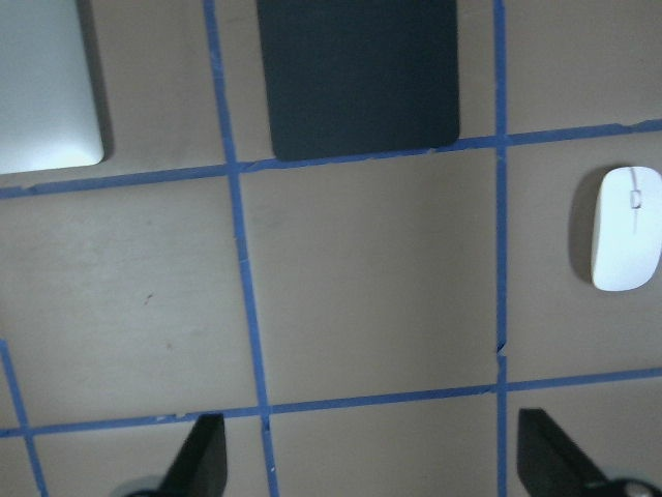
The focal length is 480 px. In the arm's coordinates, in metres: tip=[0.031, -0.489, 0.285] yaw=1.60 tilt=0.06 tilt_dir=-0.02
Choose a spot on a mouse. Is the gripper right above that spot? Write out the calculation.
Mouse: at (628, 207)
Spot straight below the gripper: (347, 257)
Error right in the picture ≈ 0.245 m
Error up in the picture ≈ 0.043 m
Picture right, in the arm's axes = (cos(yaw), sin(yaw)) = (cos(1.60), sin(1.60)) = (-0.029, 1.000)
Picture up, in the arm's axes = (-sin(yaw), cos(yaw)) = (-1.000, -0.029)
Move = error right · picture right + error up · picture up = 0.245 · (-0.029, 1.000) + 0.043 · (-1.000, -0.029) = (-0.050, 0.244) m
Goal = tip + move = (0.031, -0.489) + (-0.050, 0.244) = (-0.019, -0.245) m
Distance to move = √((-0.050)² + 0.244²) = 0.249 m
Lined up (within 0.02 m)? 0.249 ≥ 0.02, so no
